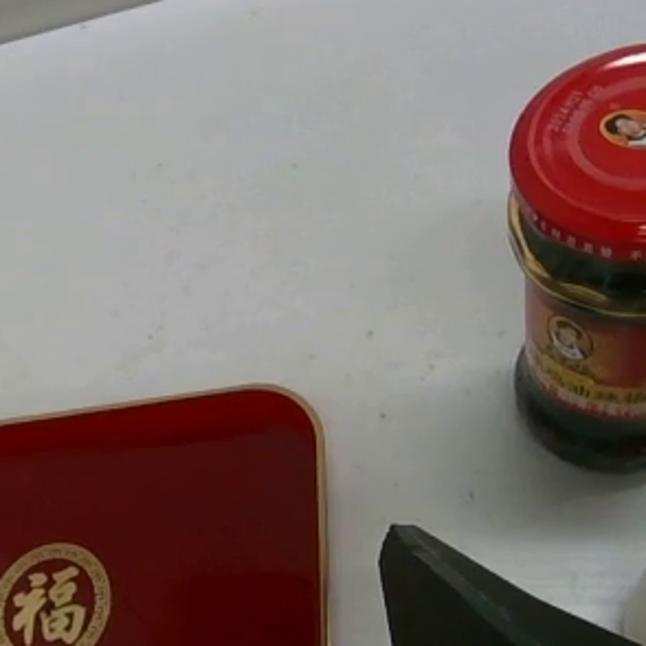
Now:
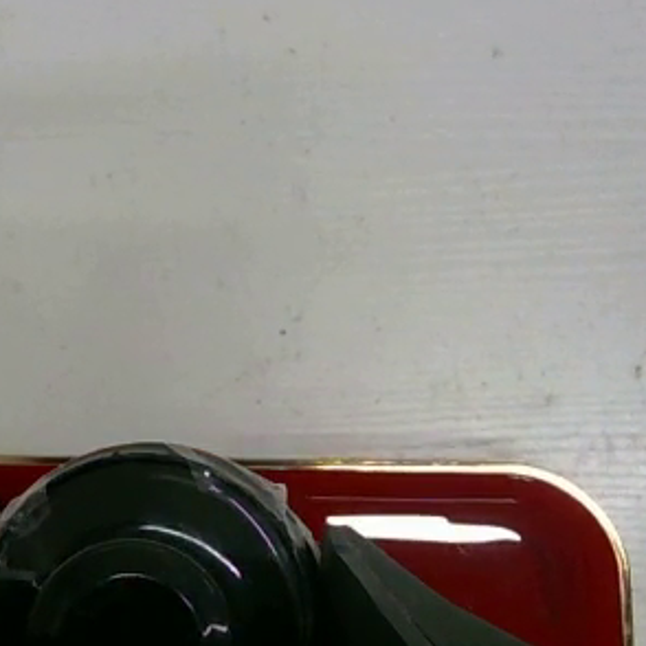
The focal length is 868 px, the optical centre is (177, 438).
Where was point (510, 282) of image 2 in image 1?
[293, 291]
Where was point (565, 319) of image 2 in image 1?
[326, 308]
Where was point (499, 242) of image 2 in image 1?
[288, 269]
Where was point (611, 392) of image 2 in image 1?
[353, 347]
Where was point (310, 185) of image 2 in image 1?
[176, 252]
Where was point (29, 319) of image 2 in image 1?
[2, 347]
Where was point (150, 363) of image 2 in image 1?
[69, 363]
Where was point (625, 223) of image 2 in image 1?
[368, 248]
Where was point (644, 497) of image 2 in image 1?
[371, 408]
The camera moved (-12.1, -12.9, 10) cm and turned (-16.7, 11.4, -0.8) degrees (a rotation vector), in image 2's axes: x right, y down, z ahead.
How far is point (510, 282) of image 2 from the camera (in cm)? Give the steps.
In image 1: (293, 291)
Lens distortion: small
With the camera's turn undone = (293, 291) rotated by (16.7, -11.4, 0.8) degrees = (125, 11)
Disparity in x = 125 - 510 = -385 px
Pixels from centre = 125 - 177 = -52 px
Depth = (focal length * move right - pixels from centre * move ahead) / disparity = (868 * (-12.1) - (-52) * 10) / (-385) = (-10502.8 - (-520)) / (-385) = -9982.8 / (-385) = 25.9 cm
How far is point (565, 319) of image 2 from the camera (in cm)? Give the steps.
In image 1: (326, 308)
Lens distortion: small
With the camera's turn undone = (326, 308) rotated by (16.7, -11.4, 0.8) degrees = (160, 34)
Disparity in x = 160 - 565 = -405 px
Pixels from centre = 160 - 177 = -17 px
Depth = (focal length * move right - pixels from centre * move ahead) / disparity = (868 * (-12.1) - (-17) * 10) / (-405) = (-10502.8 - (-170)) / (-405) = -10332.8 / (-405) = 25.5 cm
